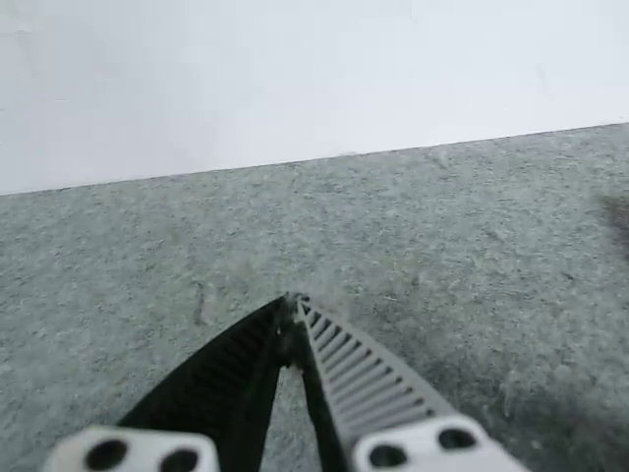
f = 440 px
**Question:** Estimate, in the real 3D scene, the distance from the spot at pixel column 364, row 105 to the white wall at column 314, row 69. (in cm) Leave out the unit.
**Answer:** 6.0

**Question:** Please report the distance between the lens and the spot at pixel column 168, row 73. (in cm) Leave out the unit.
**Answer:** 41.5

**Question:** How far is the spot at pixel column 143, row 411 from where the picture was taken? (in cm) Leave out the unit.
**Answer:** 8.5

**Question:** Need depth of the white wall at column 314, row 69 from the camera. (in cm) Leave out the unit.
**Answer:** 41.6

**Question:** Which one's nearer, the spot at pixel column 364, row 105 or the spot at pixel column 492, row 247?
**Answer:** spot at pixel column 492, row 247

**Question:** Can you estimate how far the spot at pixel column 329, row 59 is from the spot at pixel column 190, row 88? (in cm) Leave out the unit.
**Answer:** 13.5

**Question:** distance the spot at pixel column 602, row 153 and the spot at pixel column 168, row 73
(in cm) Leave out the unit.
**Answer:** 40.8

